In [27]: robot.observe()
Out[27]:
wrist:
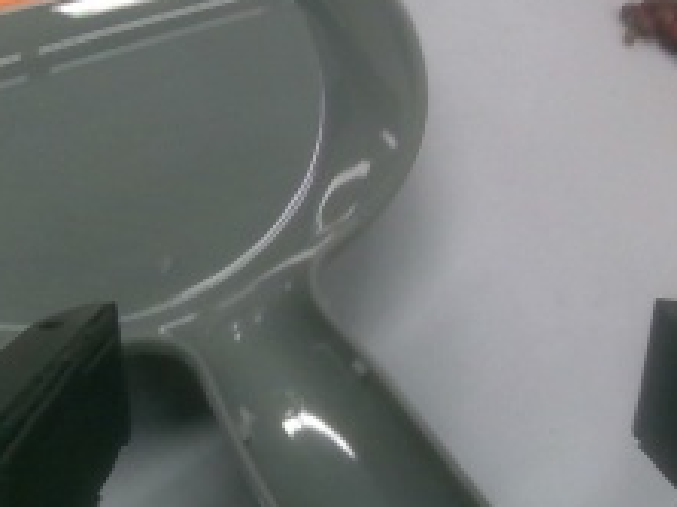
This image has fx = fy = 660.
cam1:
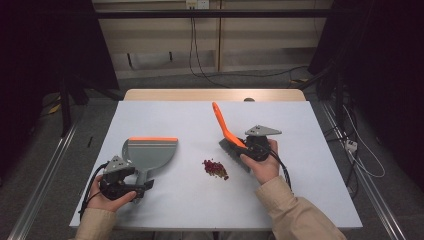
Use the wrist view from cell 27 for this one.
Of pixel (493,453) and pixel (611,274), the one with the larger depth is pixel (611,274).
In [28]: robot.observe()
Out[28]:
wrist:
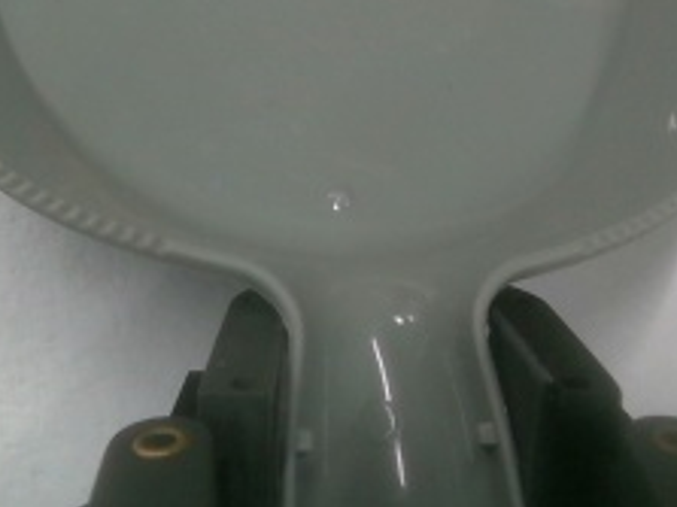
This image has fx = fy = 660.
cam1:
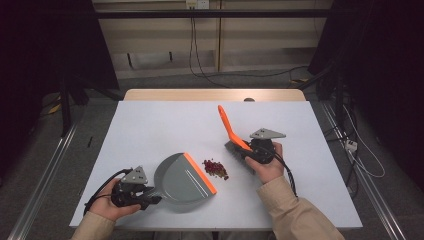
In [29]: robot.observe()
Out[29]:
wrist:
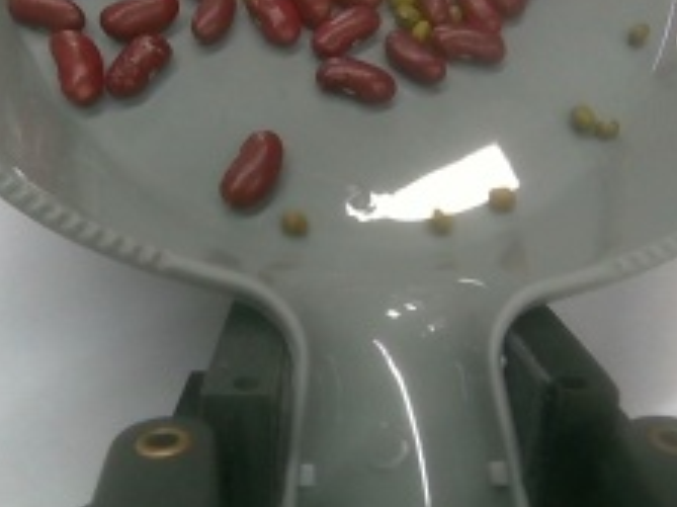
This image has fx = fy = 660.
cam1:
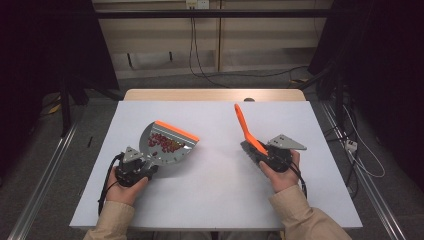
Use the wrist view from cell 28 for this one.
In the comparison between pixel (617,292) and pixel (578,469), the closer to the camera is pixel (578,469).
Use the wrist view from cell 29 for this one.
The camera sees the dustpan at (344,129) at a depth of 12.5 centimetres.
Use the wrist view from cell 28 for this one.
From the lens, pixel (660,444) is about 6.8 centimetres away.
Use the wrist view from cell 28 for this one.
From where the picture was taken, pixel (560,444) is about 7.5 centimetres away.
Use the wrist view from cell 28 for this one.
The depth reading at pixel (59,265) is 13.1 centimetres.
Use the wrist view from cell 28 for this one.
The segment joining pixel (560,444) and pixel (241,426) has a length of 3.7 centimetres.
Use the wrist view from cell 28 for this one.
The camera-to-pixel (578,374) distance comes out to 7.7 centimetres.
